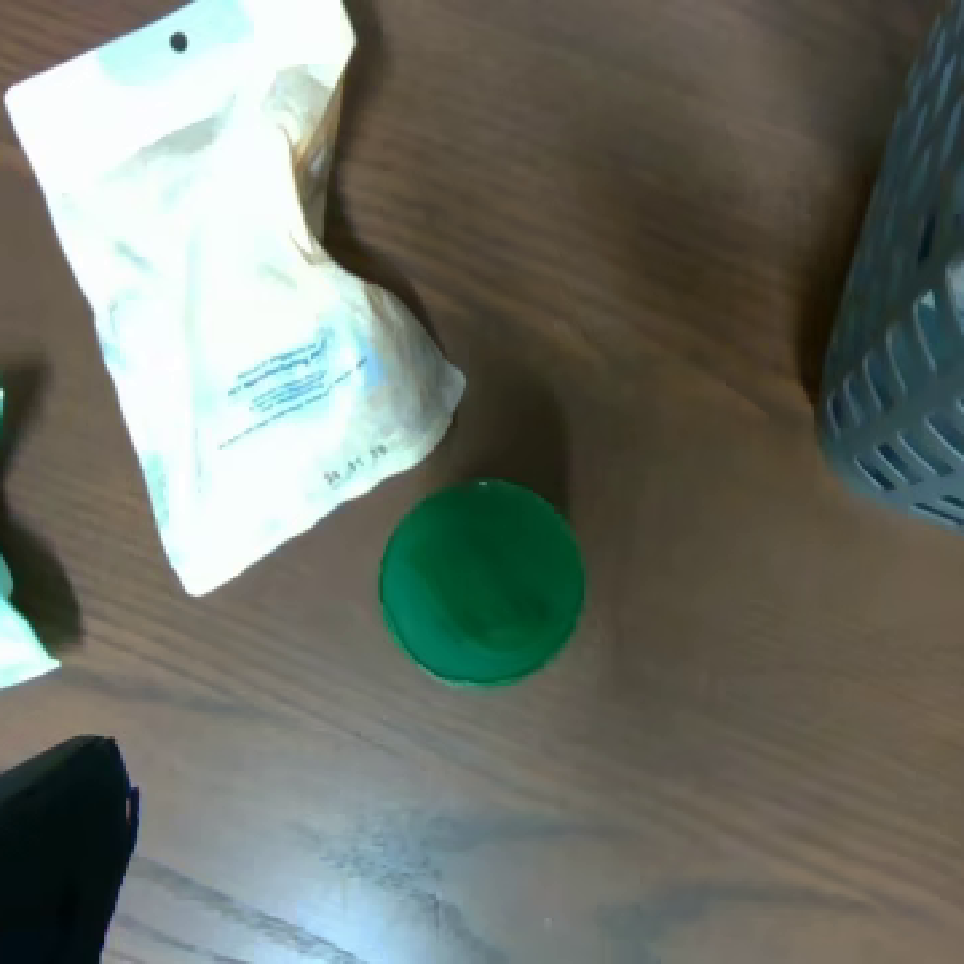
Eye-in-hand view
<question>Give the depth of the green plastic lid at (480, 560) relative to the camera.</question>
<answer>27.4 centimetres</answer>
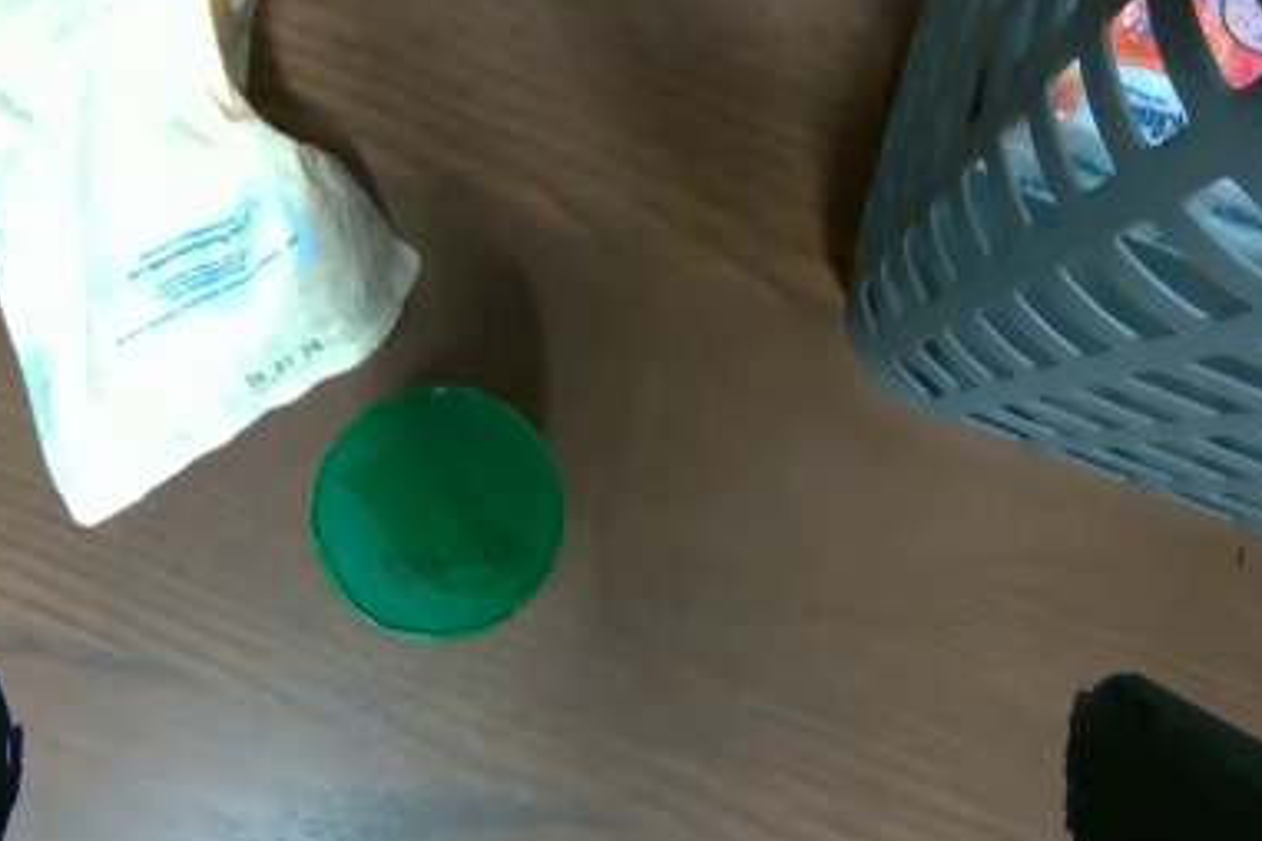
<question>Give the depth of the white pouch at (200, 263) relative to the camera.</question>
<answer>32.9 centimetres</answer>
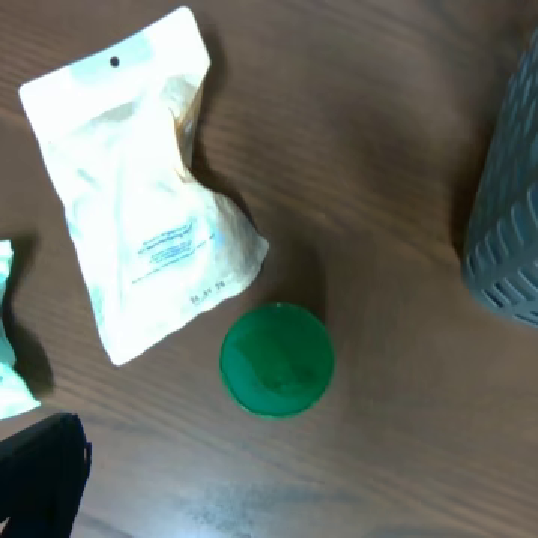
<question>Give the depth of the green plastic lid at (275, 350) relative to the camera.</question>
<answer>27.9 centimetres</answer>
